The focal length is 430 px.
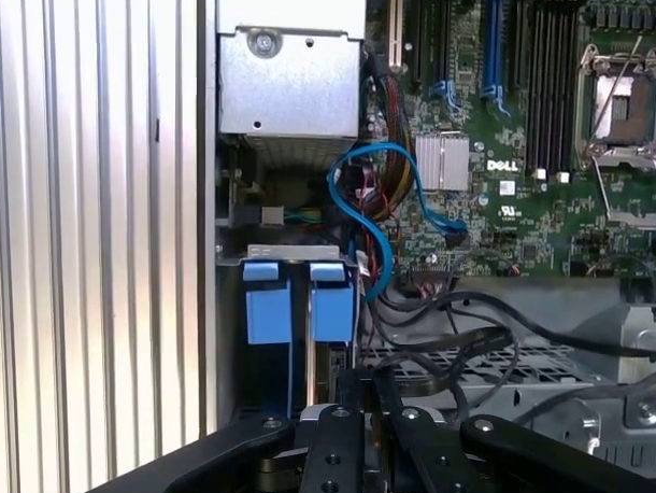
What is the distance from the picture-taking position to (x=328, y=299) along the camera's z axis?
208 mm

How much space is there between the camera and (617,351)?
0.285 meters

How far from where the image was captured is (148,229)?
34.6cm

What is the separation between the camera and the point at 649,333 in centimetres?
28.4

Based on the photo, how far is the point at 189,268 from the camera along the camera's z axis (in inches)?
13.82

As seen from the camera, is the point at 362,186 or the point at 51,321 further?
the point at 51,321

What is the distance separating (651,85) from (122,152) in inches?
17.43

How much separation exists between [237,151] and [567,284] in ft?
1.031

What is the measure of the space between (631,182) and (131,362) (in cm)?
45.1

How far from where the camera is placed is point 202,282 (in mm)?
194

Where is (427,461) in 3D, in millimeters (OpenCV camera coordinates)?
(20, 43, 83)

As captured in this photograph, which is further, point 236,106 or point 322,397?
point 322,397

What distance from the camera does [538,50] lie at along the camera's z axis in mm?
345

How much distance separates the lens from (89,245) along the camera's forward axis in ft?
1.121

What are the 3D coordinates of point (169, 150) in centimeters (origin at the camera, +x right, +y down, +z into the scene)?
(-12.9, -7.8, 34.6)

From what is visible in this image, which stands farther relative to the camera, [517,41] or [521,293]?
[521,293]

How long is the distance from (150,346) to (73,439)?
3.95 inches
